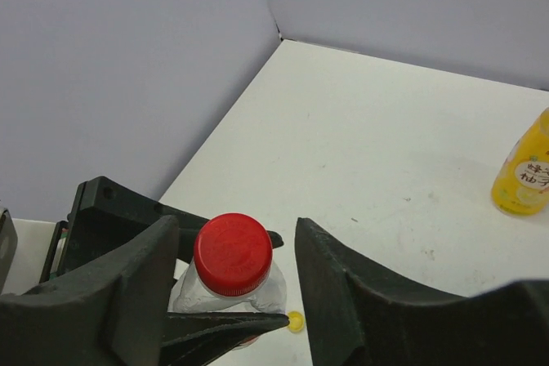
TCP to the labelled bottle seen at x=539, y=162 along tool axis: 19.7cm
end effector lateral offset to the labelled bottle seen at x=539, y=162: right: 35.4cm
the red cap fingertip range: 1.1cm
